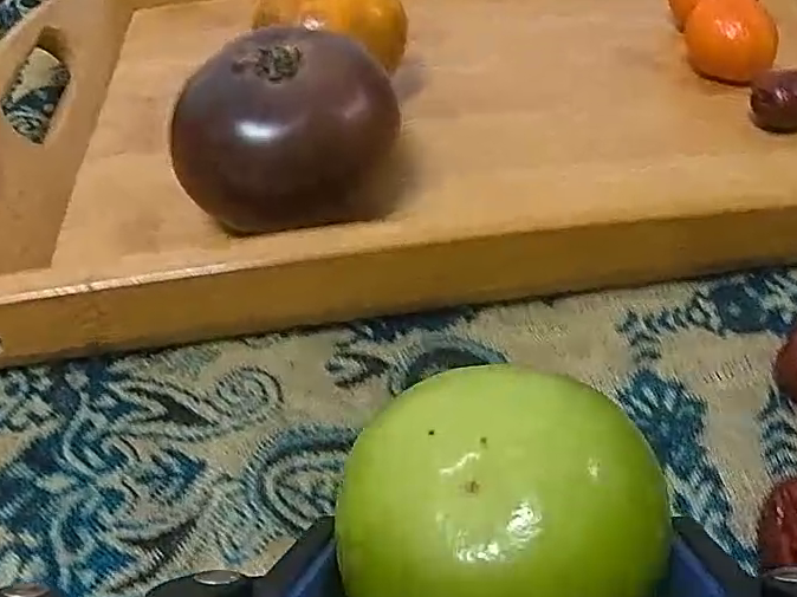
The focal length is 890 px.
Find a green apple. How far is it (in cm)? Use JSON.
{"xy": [504, 530], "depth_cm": 12.0}
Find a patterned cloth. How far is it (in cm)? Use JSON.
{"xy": [43, 429], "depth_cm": 19.5}
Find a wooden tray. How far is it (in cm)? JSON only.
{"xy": [563, 270], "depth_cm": 23.1}
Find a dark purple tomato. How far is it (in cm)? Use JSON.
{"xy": [285, 130], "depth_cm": 21.7}
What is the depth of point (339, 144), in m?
0.222
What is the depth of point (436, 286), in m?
0.224
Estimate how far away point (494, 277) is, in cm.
22.6
